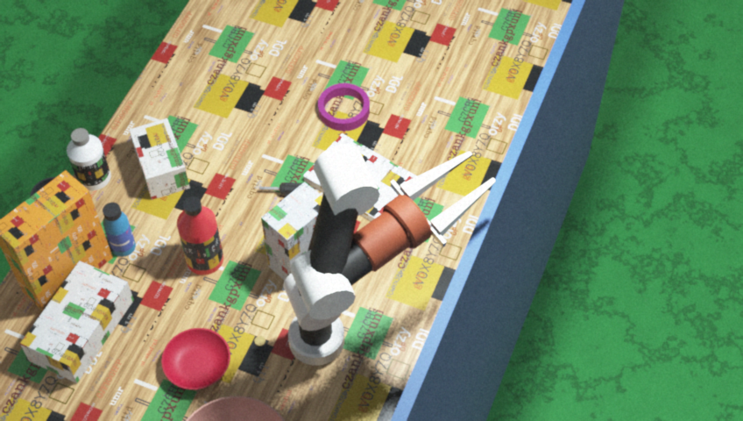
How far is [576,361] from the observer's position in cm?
305.3

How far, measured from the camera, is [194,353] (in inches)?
80.80

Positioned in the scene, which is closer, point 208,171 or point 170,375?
point 170,375

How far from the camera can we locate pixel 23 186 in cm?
336.8

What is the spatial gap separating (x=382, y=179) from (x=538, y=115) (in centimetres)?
34.3

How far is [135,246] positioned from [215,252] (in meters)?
0.166

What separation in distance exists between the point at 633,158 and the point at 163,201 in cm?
161.2

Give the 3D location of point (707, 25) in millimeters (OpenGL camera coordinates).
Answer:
(1004, 551, -3668)

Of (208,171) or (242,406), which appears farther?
(208,171)

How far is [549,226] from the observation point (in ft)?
9.625

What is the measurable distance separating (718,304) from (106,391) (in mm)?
1735

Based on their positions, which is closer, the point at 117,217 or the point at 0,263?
the point at 117,217

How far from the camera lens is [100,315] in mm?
2026

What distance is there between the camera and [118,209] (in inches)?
81.84

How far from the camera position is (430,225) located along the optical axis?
178.6 centimetres

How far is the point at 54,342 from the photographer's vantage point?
1.999m

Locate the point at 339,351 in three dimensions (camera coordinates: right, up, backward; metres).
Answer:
(-0.053, -0.234, -2.041)
